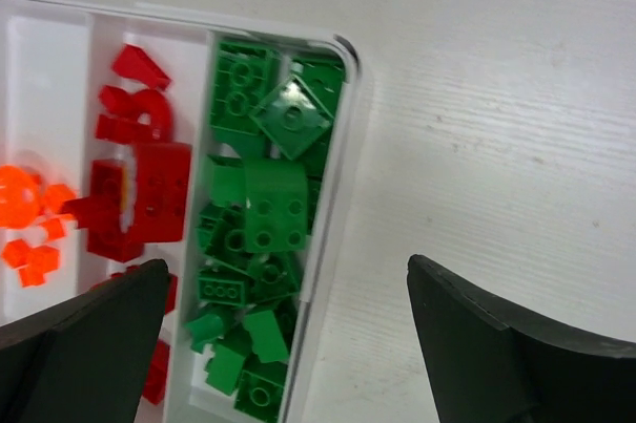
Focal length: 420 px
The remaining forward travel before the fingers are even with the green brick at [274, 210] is five centimetres.
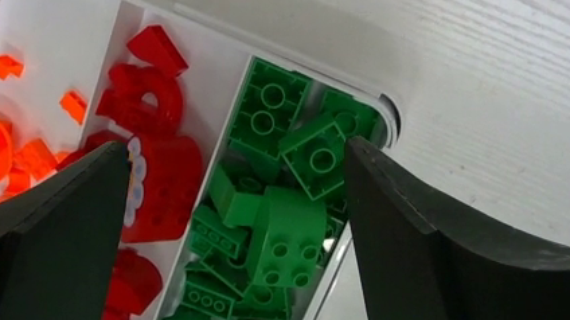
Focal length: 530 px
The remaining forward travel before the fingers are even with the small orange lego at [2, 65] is fifteen centimetres.
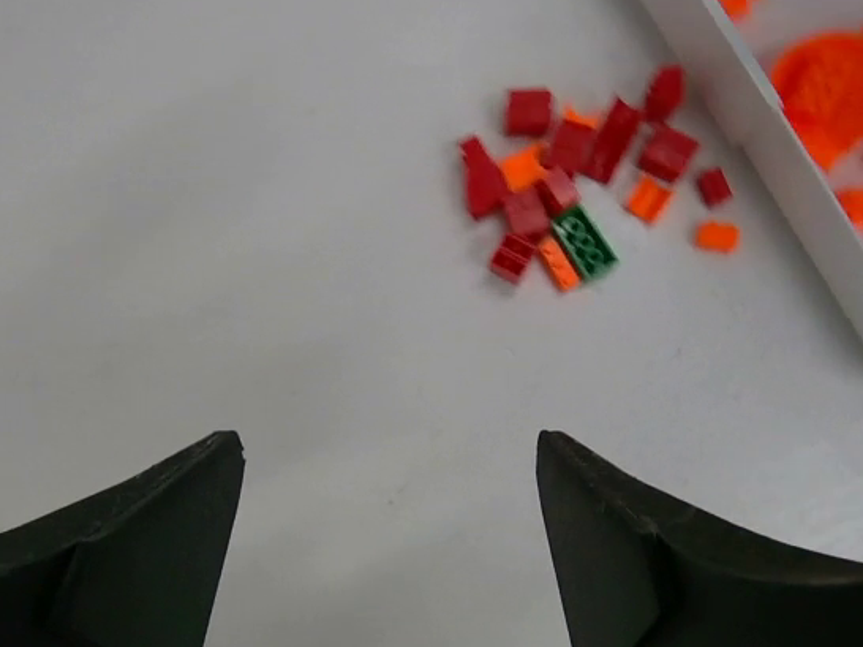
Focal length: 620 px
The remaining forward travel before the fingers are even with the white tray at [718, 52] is seventeen centimetres.
